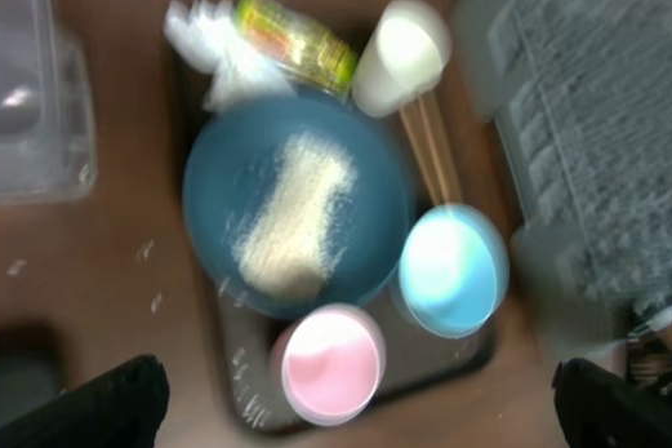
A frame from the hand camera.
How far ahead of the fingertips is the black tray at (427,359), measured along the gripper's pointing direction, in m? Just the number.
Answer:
0.259
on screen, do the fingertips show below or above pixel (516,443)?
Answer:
Above
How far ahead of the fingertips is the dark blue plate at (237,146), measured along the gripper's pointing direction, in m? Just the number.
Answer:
0.302
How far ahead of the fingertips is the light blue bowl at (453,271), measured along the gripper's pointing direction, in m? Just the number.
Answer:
0.329
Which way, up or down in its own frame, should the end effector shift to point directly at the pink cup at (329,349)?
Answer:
down
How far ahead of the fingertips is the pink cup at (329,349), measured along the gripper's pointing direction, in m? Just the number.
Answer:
0.223
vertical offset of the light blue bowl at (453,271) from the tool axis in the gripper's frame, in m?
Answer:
0.172 down
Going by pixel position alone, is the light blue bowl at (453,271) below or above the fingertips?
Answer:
Above
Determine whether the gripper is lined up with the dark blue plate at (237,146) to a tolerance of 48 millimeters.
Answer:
No
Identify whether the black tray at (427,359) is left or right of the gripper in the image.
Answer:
right
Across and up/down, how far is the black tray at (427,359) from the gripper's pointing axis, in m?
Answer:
0.069 right and 0.236 down
